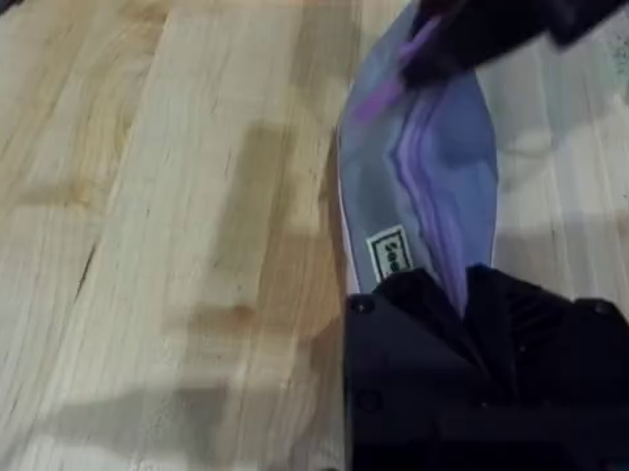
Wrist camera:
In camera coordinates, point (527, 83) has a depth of 36.1 centimeters.
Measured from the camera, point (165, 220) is 27.5 centimeters away.
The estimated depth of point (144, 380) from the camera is 23.8 centimeters.
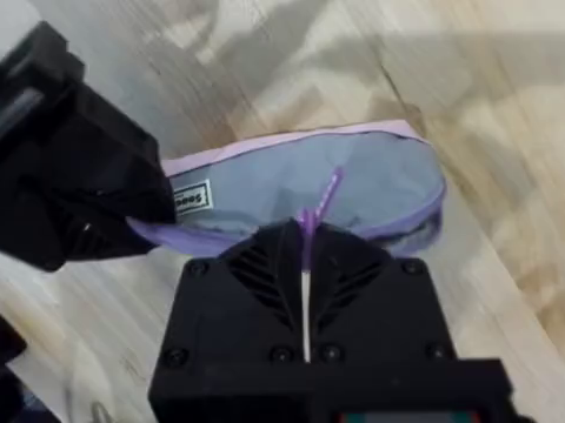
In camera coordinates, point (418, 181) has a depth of 23.6 centimeters.
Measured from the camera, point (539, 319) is 33.7 centimeters away.
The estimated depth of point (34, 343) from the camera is 42.7 centimeters.
